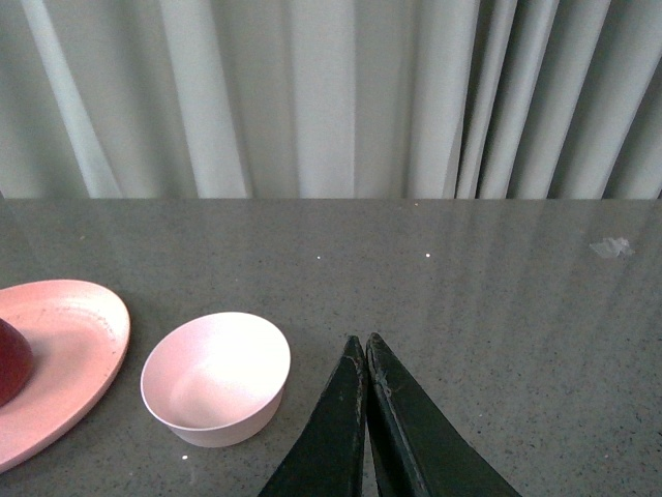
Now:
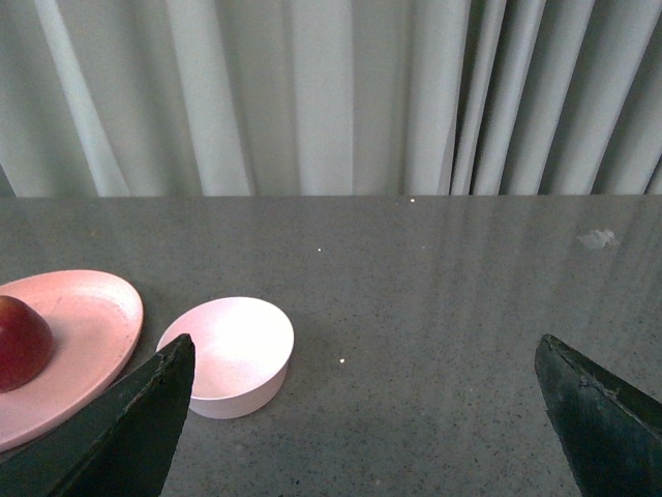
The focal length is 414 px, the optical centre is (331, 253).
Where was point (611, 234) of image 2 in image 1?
[626, 242]
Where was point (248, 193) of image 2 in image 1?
[245, 195]
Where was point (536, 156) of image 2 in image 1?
[546, 159]
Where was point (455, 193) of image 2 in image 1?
[461, 196]
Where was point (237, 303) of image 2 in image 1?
[229, 320]
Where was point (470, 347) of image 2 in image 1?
[478, 367]
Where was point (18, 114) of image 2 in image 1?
[4, 112]
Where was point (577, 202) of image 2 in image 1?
[589, 207]
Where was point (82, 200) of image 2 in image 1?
[72, 202]
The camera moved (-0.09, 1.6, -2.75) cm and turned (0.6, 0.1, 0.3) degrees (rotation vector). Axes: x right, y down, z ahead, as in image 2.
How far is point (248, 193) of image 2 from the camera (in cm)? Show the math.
Match in image 1: (245, 195)
Lens distortion: small
Corrected for the turn = (245, 195) rotated by (-0.6, -0.1, -0.3) degrees = (244, 200)
Parallax in y = 200 - 193 = 7 px, too small to triangulate
Depth: about 73.2 cm
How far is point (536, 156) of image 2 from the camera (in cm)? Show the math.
Match in image 1: (546, 159)
Lens distortion: small
Corrected for the turn = (546, 159) rotated by (-0.6, -0.1, -0.3) degrees = (544, 163)
Parallax in x = 544 - 536 = 8 px, too small to triangulate
Depth: about 65.4 cm
